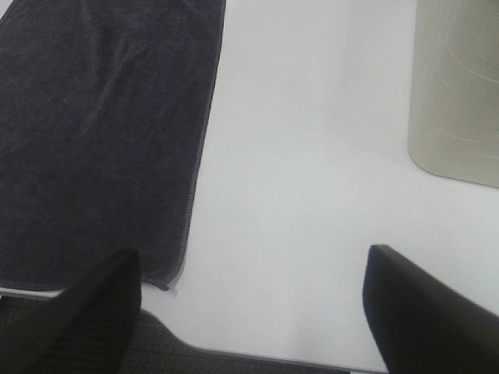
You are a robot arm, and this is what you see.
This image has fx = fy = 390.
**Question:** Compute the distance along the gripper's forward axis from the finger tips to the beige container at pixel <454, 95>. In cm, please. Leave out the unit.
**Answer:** 18.5

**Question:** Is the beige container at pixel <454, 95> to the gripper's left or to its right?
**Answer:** right

